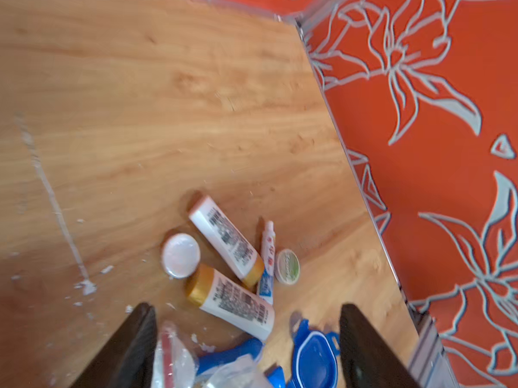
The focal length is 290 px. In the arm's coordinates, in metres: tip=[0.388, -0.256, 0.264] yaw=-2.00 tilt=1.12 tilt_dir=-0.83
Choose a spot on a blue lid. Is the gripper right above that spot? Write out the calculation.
Blue lid: at (313, 386)
Where the gripper would land: (83, 324)
Gap right in the image ≈ 0.298 m
Gap up in the image ≈ -0.068 m
Image right, in the arm's axes = (cos(yaw), sin(yaw)) = (cos(-2.00), sin(-2.00)) = (-0.416, -0.909)
Image up, in the arm's axes = (-sin(yaw), cos(yaw)) = (0.909, -0.416)
Move = gap right · image right + gap up · image up = 0.298 · (-0.416, -0.909) + (-0.068) · (0.909, -0.416) = (-0.186, -0.243) m
Target = tip + move = (0.388, -0.256) + (-0.186, -0.243) = (0.202, -0.499) m
Distance to move = √((-0.186)² + (-0.243)²) = 0.306 m
Lined up (within 0.02 m)? 0.306 ≥ 0.02, so no
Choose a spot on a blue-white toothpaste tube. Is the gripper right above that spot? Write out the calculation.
Blue-white toothpaste tube: at (266, 249)
Where the gripper would land: (83, 324)
Gap right in the image ≈ 0.210 m
Gap up in the image ≈ 0.086 m
Image right, in the arm's axes = (cos(yaw), sin(yaw)) = (cos(-2.00), sin(-2.00)) = (-0.416, -0.909)
Image up, in the arm's axes = (-sin(yaw), cos(yaw)) = (0.909, -0.416)
Move = gap right · image right + gap up · image up = 0.210 · (-0.416, -0.909) + 0.086 · (0.909, -0.416) = (-0.009, -0.227) m
Target = tip + move = (0.388, -0.256) + (-0.009, -0.227) = (0.379, -0.483) m
Distance to move = √((-0.009)² + (-0.227)²) = 0.227 m
Lined up (within 0.02 m)? 0.227 ≥ 0.02, so no
